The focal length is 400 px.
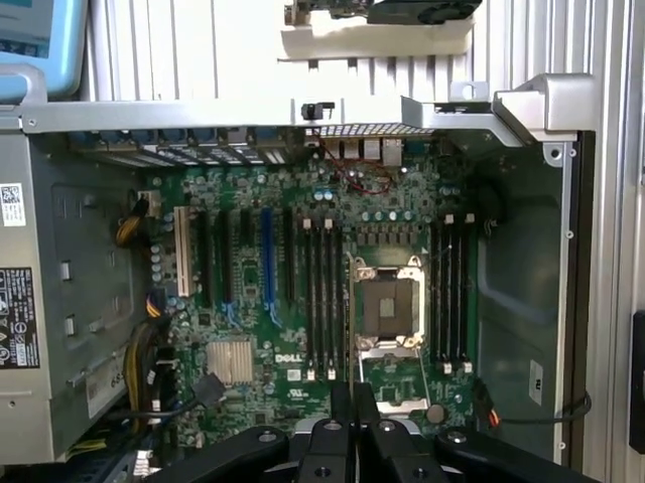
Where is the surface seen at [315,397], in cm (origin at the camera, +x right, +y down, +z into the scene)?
(-0.6, 15.7, 40.7)

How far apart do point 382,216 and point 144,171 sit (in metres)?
0.234

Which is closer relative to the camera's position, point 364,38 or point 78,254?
point 78,254

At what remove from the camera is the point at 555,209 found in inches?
9.93

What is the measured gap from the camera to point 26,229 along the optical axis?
0.782ft

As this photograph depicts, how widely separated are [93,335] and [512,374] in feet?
1.119

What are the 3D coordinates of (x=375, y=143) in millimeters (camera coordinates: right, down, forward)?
(48, -93, 358)

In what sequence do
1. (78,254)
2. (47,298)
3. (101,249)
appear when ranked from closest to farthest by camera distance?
(47,298) → (78,254) → (101,249)

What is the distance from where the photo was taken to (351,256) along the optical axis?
394 mm

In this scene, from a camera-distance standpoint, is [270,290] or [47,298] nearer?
[47,298]

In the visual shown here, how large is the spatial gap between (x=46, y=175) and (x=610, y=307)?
1.748ft

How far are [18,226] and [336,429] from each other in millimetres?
237

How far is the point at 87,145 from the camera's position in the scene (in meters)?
0.270

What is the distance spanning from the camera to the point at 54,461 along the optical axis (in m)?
0.255

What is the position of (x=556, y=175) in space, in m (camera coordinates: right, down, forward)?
(0.148, -0.045, 0.248)

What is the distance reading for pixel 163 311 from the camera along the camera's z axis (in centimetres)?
38.6

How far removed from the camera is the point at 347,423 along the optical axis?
0.111 meters

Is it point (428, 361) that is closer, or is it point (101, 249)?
point (101, 249)

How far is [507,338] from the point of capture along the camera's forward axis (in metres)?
0.342

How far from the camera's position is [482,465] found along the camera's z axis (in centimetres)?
9.0

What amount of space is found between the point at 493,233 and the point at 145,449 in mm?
376

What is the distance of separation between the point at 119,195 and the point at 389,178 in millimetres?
248

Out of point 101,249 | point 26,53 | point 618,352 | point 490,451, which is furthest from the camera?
point 618,352
